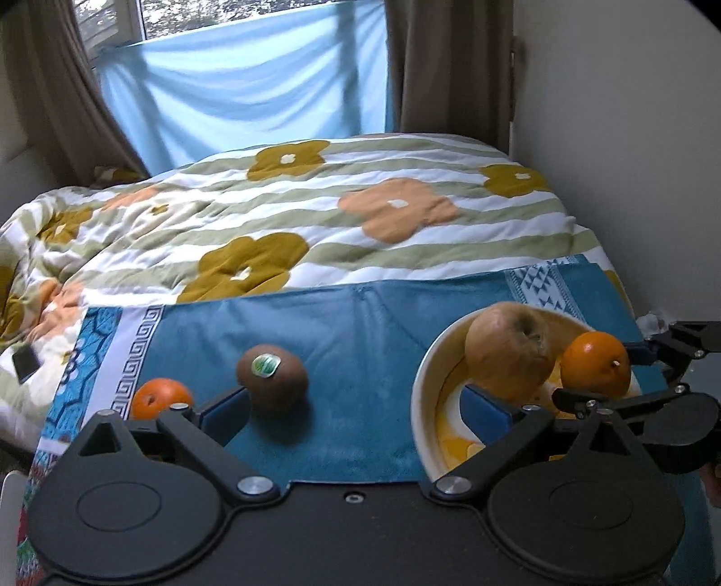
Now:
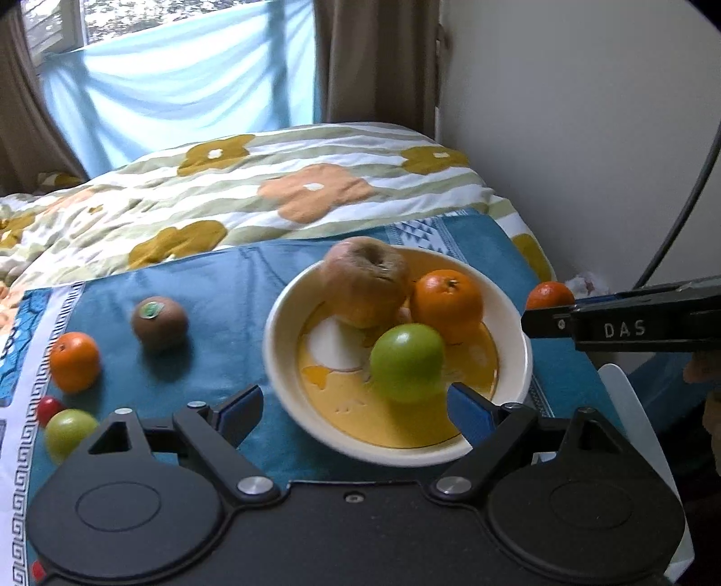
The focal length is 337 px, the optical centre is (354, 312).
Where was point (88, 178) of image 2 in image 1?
[149, 175]
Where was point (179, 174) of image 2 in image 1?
[249, 178]
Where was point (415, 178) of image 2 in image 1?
[499, 200]
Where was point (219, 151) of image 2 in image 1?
[292, 156]
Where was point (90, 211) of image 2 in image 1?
[153, 211]
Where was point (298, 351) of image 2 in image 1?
[437, 421]
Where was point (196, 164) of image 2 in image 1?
[267, 168]
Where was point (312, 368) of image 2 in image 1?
[452, 440]
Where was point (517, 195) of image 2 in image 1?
[594, 222]
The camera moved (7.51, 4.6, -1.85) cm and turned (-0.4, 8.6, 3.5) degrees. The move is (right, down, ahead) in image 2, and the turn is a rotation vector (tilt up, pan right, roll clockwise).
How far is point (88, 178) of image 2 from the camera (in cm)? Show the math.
In image 1: (149, 175)
Lens distortion: too large to triangulate
Depth: about 118.2 cm
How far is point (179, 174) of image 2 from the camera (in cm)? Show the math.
In image 1: (249, 178)
Lens distortion: too large to triangulate
Depth: about 94.2 cm
